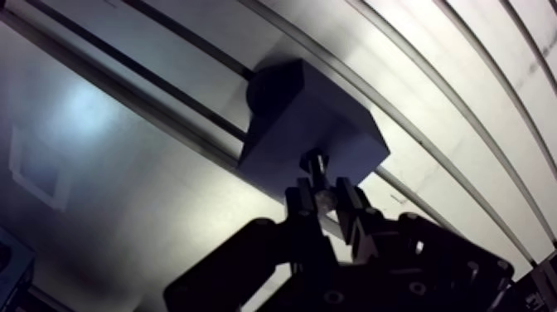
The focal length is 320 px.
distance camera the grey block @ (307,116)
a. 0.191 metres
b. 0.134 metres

a. 0.191 metres

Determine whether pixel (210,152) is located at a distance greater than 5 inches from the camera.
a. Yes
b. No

a. Yes

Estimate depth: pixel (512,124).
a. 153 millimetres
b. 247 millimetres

b. 247 millimetres

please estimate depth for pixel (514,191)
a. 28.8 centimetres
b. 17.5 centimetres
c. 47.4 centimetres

a. 28.8 centimetres

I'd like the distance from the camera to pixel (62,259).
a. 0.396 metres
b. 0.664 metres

a. 0.396 metres

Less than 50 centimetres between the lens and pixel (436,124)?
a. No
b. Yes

b. Yes

